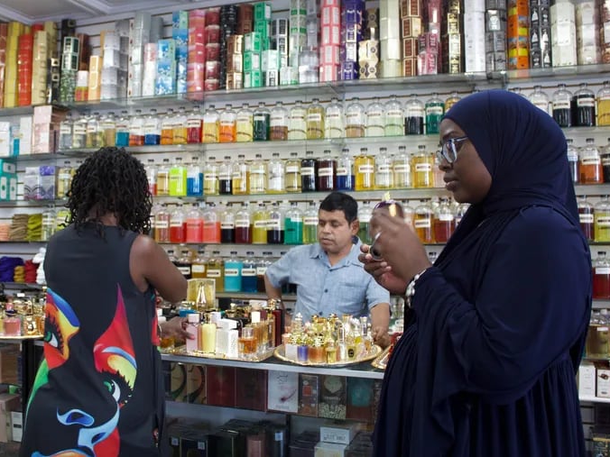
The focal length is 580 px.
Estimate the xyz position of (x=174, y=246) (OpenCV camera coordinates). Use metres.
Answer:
(-1.06, 0.15, 4.75)

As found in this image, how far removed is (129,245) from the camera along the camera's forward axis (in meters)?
1.95

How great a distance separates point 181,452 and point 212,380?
44 centimetres

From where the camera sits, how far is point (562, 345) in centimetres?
108

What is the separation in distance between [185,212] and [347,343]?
93.5 inches

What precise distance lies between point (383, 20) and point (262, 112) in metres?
1.10

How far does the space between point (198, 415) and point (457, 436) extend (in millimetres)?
1834

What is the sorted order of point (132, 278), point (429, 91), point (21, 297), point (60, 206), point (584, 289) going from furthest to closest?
point (60, 206), point (429, 91), point (21, 297), point (132, 278), point (584, 289)

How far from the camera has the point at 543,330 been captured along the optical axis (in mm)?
1033

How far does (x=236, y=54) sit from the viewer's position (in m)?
4.50

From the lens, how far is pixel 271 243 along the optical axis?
4.30 metres

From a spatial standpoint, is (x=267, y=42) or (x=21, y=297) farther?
(x=267, y=42)

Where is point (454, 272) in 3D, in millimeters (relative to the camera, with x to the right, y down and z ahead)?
(314, 93, 1233)

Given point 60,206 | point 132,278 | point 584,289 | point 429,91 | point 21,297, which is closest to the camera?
point 584,289

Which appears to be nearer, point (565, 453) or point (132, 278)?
point (565, 453)

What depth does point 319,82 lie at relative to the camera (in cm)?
424

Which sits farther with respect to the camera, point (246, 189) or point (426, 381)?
point (246, 189)

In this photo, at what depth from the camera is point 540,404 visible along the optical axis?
1179 millimetres

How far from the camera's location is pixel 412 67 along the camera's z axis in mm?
4047

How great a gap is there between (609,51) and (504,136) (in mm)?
3011

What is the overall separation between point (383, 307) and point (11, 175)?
3886mm

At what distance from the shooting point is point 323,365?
2.44 metres

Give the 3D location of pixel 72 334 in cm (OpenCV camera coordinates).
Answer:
(-78, 36, 194)
